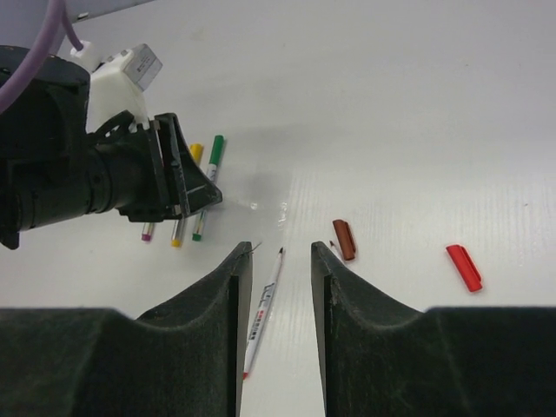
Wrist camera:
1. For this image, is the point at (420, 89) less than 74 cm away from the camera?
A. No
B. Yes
B
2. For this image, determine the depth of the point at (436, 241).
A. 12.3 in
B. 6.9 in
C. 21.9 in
A
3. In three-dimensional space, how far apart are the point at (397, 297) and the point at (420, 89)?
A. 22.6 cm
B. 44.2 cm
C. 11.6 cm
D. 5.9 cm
A
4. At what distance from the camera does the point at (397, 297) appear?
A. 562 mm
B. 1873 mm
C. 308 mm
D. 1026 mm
C
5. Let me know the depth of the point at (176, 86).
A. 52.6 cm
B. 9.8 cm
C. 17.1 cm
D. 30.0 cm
A
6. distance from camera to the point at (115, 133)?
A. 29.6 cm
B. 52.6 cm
A
